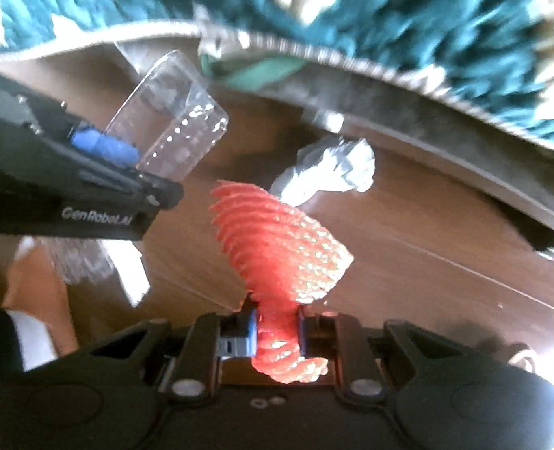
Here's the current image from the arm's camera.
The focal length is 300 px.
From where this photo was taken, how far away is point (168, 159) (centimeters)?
15.5 cm
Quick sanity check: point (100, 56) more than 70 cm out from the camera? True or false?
false
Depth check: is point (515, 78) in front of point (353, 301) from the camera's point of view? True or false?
true
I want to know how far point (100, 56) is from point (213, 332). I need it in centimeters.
64.5 cm
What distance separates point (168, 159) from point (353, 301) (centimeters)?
26.0 cm
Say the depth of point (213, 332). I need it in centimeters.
8.3 cm
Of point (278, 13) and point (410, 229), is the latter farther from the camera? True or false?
true
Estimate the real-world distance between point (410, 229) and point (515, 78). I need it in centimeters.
24.8 cm
